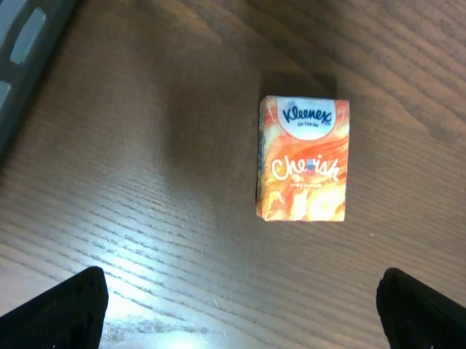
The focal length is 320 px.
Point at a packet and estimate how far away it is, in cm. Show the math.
Location: (303, 123)
Opposite edges: (301, 220), (304, 98)
Size in pixels = sqrt((304 - 301)^2 + (220 - 98)^2) = 122 px
Actual size ≈ 7.2 cm
Depth = focal length * actual size / size in pixels = 320 * 7.2 / 122 = 18.9 cm
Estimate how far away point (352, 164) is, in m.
0.225
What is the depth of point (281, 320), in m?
0.223
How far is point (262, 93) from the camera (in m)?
0.213
